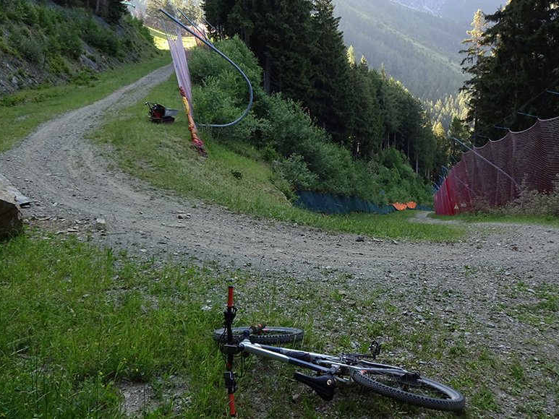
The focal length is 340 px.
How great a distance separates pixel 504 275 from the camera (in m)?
6.20

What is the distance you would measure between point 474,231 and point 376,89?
2252 inches

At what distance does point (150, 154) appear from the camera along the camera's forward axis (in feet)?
43.7

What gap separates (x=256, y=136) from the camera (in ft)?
71.3

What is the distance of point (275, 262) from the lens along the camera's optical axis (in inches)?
253

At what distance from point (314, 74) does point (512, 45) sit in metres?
17.1

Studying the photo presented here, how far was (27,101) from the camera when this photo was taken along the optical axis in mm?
20830

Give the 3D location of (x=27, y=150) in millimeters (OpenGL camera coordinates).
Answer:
(-9470, 2210, -12909)

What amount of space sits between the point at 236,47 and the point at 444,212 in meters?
21.1

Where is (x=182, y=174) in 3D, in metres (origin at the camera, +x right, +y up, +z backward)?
(-3.48, 1.26, -12.32)

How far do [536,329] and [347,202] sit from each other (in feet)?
80.9

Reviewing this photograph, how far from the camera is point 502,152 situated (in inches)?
612

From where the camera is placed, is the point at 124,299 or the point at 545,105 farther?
the point at 545,105

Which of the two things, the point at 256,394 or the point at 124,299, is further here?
the point at 124,299

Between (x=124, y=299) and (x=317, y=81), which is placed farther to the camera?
(x=317, y=81)

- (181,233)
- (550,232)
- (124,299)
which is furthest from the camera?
(550,232)

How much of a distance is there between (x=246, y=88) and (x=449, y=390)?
23.3 m

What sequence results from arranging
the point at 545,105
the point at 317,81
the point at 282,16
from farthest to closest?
the point at 317,81 > the point at 282,16 > the point at 545,105

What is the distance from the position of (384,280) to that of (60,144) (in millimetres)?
14154

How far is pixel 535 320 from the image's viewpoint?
4.35m

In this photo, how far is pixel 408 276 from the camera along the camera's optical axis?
6121 millimetres

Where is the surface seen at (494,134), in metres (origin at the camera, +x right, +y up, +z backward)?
(16.32, 5.74, -25.96)

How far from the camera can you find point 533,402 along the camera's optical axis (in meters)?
2.87
